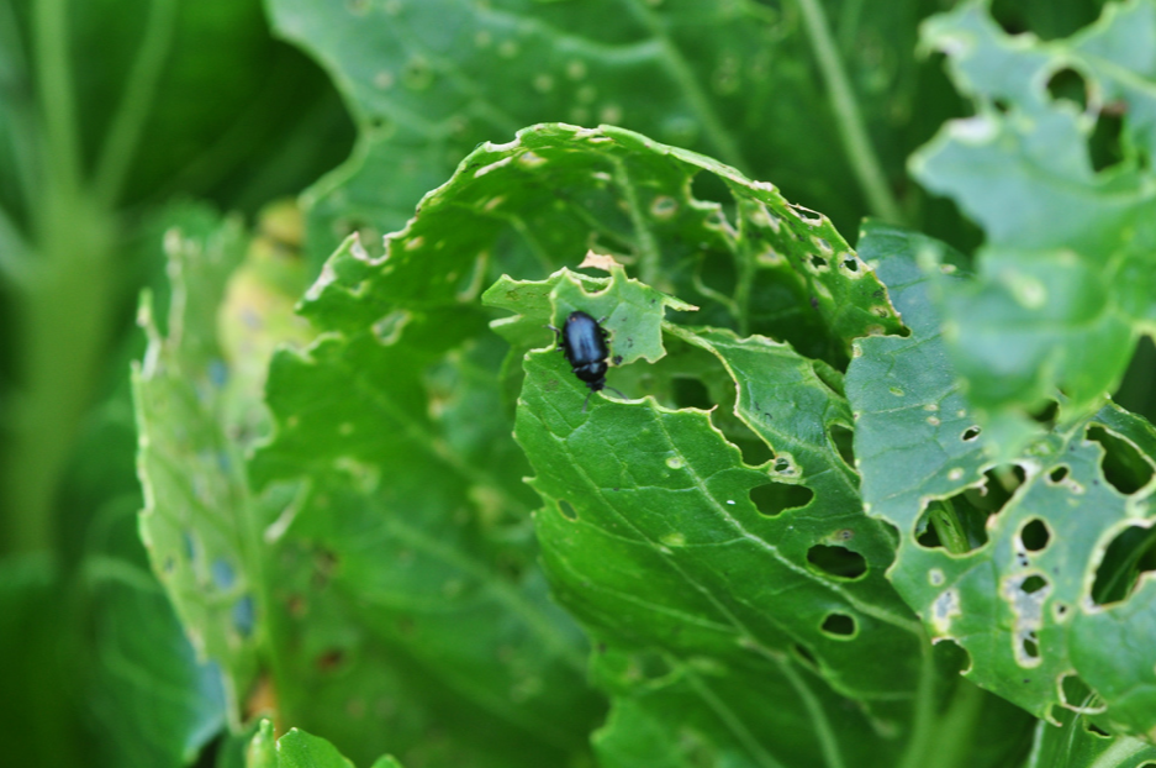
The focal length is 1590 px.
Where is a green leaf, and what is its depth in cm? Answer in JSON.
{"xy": [619, 224], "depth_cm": 13.4}
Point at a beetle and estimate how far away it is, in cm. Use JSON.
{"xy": [585, 351], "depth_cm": 11.5}
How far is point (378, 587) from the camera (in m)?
0.154
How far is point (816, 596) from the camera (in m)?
0.121
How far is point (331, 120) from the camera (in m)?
0.193
